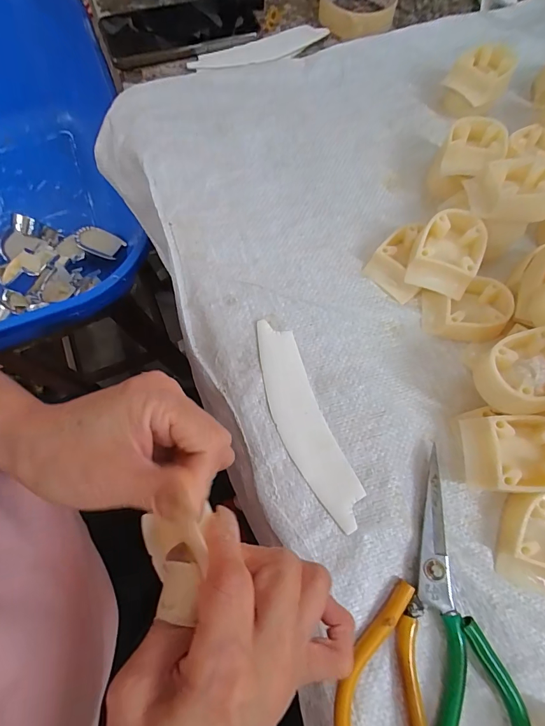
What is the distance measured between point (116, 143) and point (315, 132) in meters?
0.190

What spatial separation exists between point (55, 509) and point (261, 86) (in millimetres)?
425

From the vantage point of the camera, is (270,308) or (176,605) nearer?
(176,605)

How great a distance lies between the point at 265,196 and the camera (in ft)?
1.108

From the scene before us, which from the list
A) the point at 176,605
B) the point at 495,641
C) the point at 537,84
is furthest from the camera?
the point at 537,84

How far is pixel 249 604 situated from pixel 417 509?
146mm

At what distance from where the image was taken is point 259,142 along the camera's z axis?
0.355m

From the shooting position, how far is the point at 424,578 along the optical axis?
0.227m

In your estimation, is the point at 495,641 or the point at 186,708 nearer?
the point at 186,708

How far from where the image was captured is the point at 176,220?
32.2 centimetres

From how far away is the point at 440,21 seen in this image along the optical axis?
41.8 centimetres

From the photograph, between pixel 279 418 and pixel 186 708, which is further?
pixel 279 418

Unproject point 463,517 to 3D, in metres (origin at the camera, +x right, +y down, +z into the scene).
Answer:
(0.128, 0.104, 0.250)

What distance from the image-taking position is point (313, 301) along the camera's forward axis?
30.1 cm

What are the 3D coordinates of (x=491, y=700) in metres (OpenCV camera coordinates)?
(0.125, 0.193, 0.213)

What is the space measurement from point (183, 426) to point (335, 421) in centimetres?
13.4

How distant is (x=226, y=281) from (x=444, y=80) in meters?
0.311

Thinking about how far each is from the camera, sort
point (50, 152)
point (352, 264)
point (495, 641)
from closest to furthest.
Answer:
point (495, 641), point (352, 264), point (50, 152)

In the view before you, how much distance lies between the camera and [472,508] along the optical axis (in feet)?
0.825

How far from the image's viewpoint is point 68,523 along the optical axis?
0.862 feet

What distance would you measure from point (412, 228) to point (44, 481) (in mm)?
301

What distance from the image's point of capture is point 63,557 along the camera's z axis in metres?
0.244

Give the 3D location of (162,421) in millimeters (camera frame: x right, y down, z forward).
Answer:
(-49, 26, 168)
